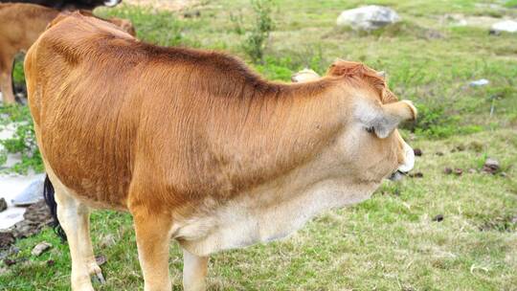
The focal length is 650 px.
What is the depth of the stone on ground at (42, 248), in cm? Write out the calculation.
Opposite edges: (31, 254), (49, 242)
Physical size: about 15.7 cm
Size in the image = sqrt((49 - 31)^2 + (254 - 242)^2) = 22 px
Distance = focal length * physical size / size in the image = 650 * 15.7 / 22 = 463.9 cm
